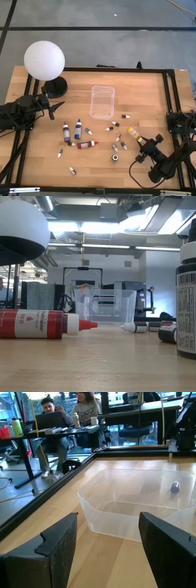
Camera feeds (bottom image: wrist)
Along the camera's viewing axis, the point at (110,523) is 31.4 centimeters out.
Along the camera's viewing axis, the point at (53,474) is 289.6 centimeters out.
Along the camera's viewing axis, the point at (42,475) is 293.5 centimeters out.
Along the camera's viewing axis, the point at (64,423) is 228.1 centimeters out.
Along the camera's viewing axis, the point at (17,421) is 218.2 centimeters out.
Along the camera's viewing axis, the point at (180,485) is 37.6 centimeters out.
